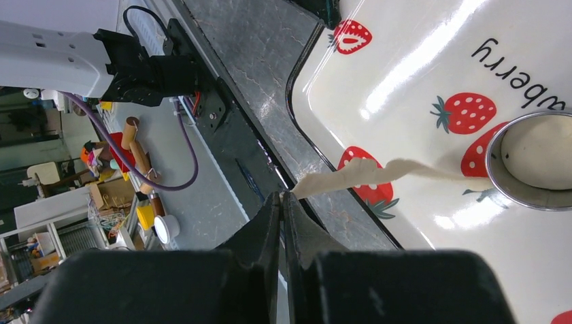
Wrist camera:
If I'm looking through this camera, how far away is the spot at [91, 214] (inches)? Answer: roughly 118.6 inches
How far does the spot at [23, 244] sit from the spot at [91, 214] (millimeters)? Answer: roughly 655 millimeters
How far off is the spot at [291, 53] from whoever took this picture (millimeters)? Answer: roughly 334 millimeters
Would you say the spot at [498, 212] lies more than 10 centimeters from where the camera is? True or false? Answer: true
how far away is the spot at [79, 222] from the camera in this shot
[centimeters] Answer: roughly 315.7 centimeters
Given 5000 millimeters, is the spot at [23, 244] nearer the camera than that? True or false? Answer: true
